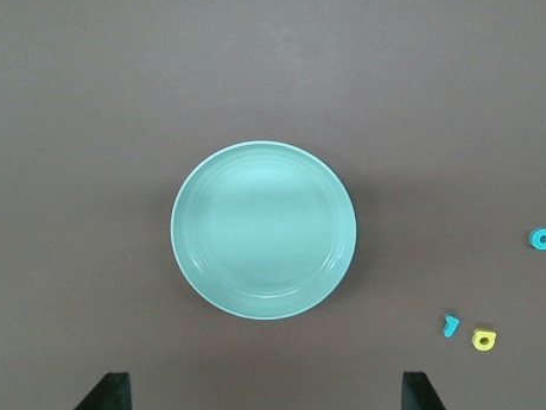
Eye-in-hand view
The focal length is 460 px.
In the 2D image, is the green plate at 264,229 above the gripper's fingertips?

yes

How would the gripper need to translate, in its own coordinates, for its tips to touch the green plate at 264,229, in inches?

1.0 inches left / 0.3 inches up / 13.8 inches forward

